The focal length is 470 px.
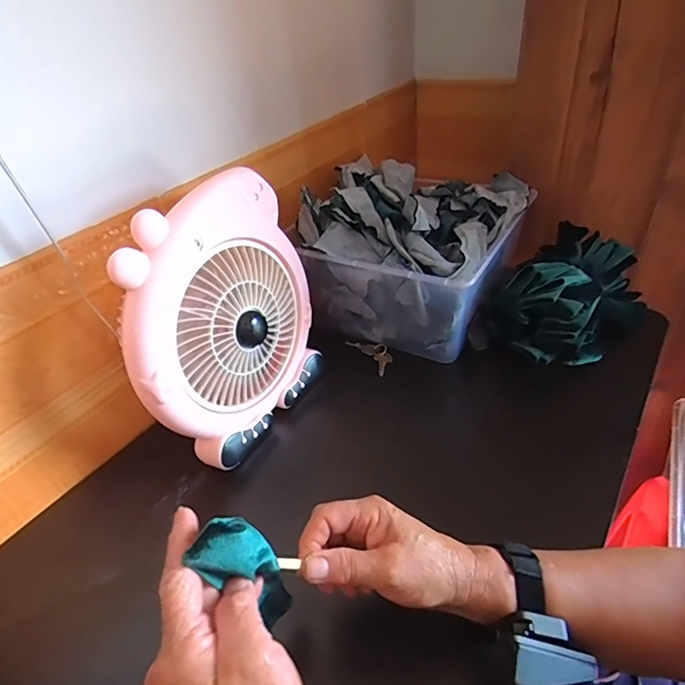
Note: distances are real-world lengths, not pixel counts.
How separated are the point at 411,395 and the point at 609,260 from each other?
12.85 inches

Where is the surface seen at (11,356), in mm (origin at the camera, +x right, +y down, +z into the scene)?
(-315, 13, 447)

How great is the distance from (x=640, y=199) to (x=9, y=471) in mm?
838

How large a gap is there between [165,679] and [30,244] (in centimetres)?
38.4

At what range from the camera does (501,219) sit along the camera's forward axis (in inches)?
25.42

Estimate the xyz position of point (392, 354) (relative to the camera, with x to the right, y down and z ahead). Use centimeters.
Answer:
(7.1, 1.6, 66.8)

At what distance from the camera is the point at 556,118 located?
2.214 feet

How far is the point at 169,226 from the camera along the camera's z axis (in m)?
0.430

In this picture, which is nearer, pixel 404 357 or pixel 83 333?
pixel 83 333

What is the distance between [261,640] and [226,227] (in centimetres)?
36.7

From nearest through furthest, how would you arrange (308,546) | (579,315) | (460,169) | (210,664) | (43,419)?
(210,664) → (308,546) → (43,419) → (579,315) → (460,169)

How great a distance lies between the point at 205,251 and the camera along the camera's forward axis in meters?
0.451

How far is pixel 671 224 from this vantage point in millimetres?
679

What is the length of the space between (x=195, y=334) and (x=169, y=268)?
6.9 centimetres

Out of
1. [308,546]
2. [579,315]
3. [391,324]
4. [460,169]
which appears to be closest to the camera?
[308,546]

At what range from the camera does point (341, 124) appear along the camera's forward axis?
79.0 cm

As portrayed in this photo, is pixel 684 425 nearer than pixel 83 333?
No

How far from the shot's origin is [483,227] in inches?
25.52

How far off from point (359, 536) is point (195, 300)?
26.4 cm

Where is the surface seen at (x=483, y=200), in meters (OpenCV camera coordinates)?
(0.195, -0.198, 0.656)

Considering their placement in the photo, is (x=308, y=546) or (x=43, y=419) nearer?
(x=308, y=546)

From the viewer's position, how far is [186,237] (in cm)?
43.5

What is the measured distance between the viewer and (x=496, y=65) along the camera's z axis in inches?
30.00
